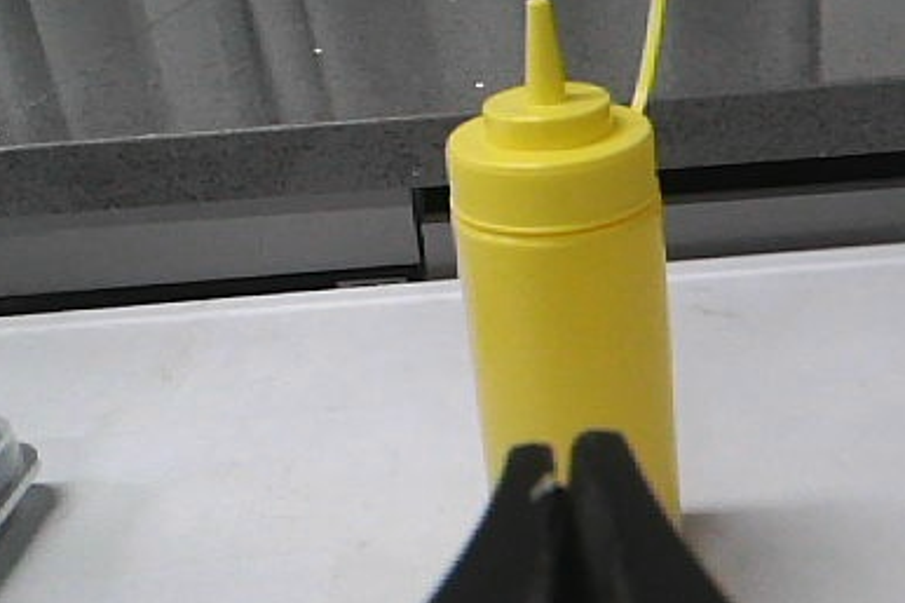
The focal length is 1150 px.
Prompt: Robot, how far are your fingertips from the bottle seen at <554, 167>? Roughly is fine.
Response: 20 centimetres.

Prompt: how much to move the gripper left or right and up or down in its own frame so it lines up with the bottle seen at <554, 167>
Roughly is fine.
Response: 1 centimetre to the left, 3 centimetres down.

